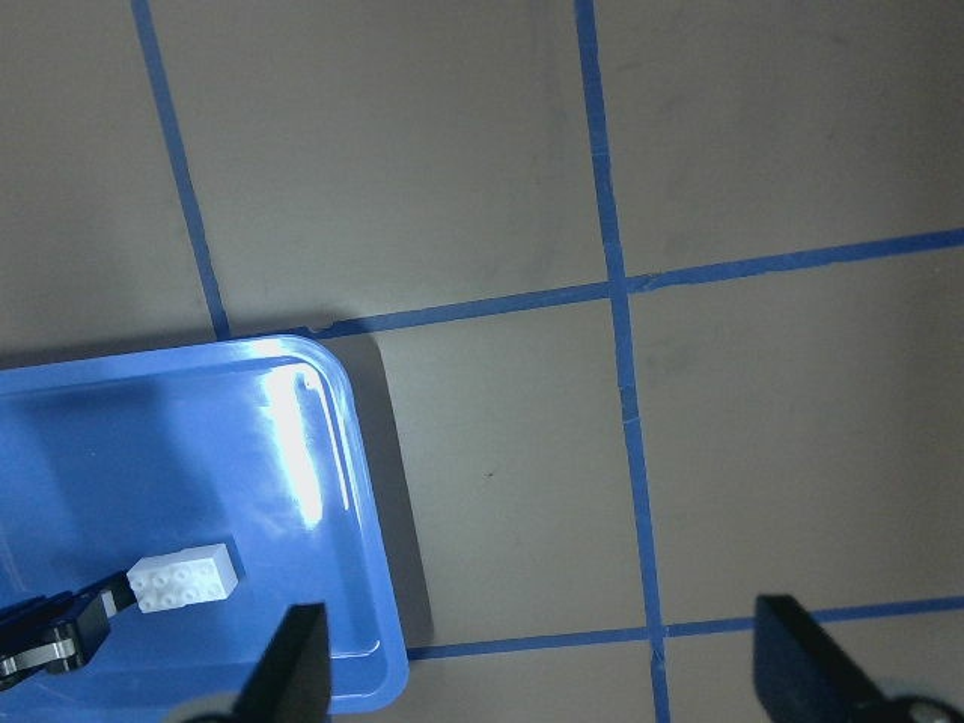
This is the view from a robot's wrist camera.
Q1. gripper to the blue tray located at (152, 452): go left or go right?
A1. left

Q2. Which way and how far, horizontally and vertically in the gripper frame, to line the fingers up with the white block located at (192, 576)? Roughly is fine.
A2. left: 21 cm, down: 12 cm

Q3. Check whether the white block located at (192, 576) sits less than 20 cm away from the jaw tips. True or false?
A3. false

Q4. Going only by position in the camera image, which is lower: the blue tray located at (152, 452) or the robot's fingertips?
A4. the robot's fingertips

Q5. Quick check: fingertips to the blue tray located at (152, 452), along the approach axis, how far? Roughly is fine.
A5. 30 cm

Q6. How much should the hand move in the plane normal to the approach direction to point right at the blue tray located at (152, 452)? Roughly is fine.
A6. left: 23 cm, down: 4 cm

